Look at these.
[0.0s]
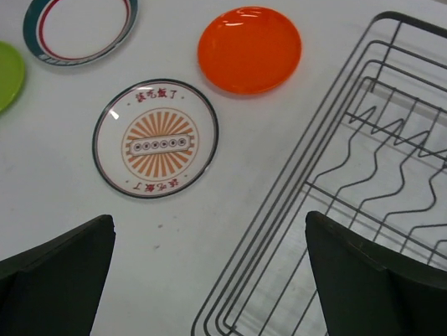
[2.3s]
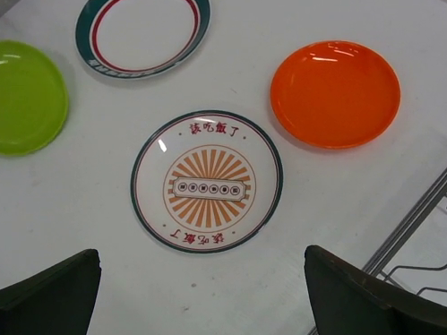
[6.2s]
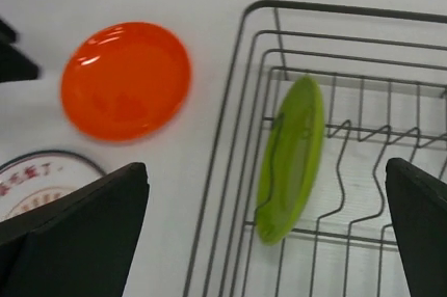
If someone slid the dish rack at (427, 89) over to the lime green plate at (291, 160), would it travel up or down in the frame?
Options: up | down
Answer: down
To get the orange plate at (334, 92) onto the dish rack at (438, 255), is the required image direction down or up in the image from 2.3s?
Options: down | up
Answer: down
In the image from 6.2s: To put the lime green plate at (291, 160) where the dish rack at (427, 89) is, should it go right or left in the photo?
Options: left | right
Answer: right
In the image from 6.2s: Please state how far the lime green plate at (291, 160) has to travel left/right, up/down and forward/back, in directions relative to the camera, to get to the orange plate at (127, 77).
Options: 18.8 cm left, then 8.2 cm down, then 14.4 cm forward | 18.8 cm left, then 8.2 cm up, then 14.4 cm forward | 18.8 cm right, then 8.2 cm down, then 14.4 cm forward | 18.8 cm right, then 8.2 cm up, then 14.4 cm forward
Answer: 18.8 cm left, then 8.2 cm up, then 14.4 cm forward
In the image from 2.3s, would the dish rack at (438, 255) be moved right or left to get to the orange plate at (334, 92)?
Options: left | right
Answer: left
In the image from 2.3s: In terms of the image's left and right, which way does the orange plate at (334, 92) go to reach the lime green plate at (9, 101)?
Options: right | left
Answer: left
